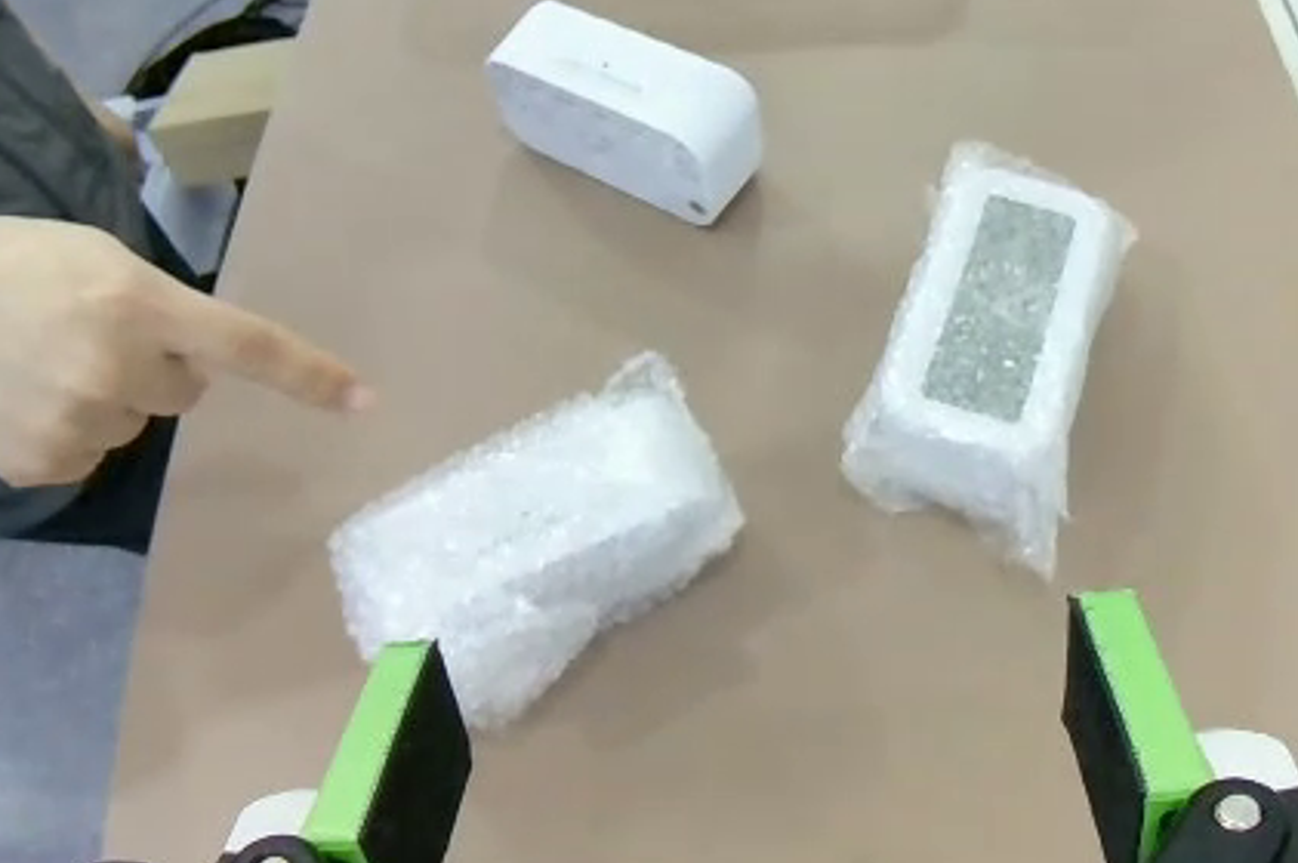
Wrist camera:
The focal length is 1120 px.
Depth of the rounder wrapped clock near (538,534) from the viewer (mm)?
387 mm.
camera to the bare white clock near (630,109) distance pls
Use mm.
502 mm.
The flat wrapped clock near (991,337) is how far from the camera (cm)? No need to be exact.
44 cm.
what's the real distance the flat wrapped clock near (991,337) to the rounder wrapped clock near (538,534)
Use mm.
193 mm.
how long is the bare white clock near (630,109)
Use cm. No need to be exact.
14 cm.
